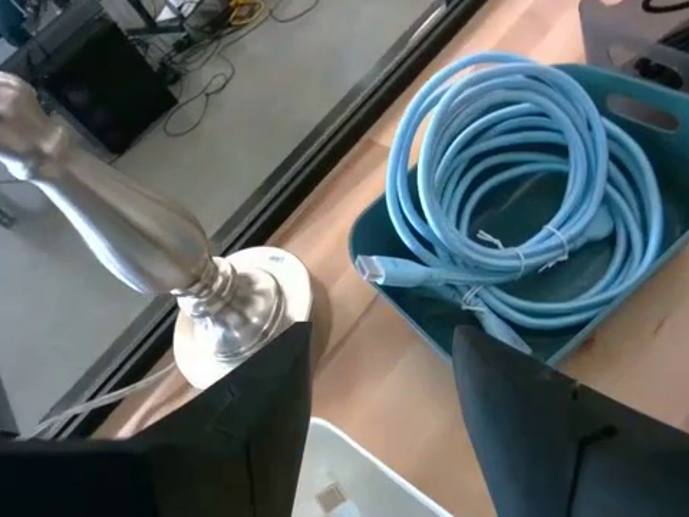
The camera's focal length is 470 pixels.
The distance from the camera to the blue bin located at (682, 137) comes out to 0.273 meters.
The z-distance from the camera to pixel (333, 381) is 0.337 meters.
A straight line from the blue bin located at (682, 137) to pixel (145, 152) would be 2.499 meters long.
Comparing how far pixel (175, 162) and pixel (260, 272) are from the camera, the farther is pixel (175, 162).
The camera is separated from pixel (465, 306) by 0.294 meters.
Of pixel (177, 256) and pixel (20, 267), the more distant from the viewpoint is pixel (20, 267).
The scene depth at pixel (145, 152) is 2.397 meters.
